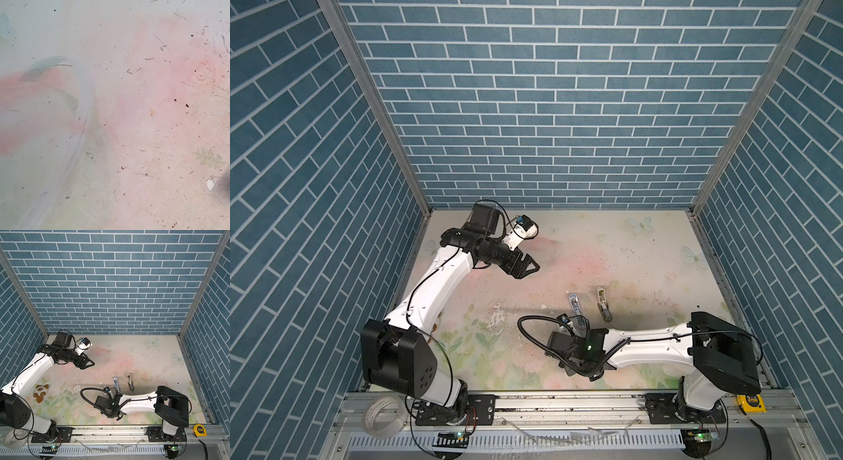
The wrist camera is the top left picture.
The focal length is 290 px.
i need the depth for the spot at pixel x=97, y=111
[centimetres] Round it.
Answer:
The spot at pixel x=97, y=111 sits about 35 cm away.
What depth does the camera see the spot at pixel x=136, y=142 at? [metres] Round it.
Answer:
It's about 0.34 m away.
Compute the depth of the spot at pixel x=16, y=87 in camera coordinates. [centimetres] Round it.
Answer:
I'd estimate 37 cm.
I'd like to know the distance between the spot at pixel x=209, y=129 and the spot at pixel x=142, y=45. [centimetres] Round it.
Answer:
I'd say 13 cm.
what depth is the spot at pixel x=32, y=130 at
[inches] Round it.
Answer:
14 in, roughly.
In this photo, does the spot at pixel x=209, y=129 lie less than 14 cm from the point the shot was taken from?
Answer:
No
